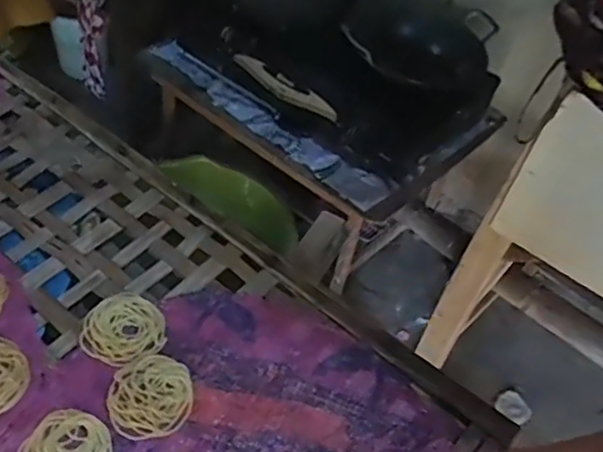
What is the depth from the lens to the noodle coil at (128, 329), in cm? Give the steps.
Edge pixels: (79, 338), (166, 338)
True size across the view ≈ 7.9 cm
Apparent size = 166 − 79 = 87 px
Focal length ≈ 620 px
Depth = focal length × true size / apparent size = 620 × 7.9 / 87 = 56.3 cm
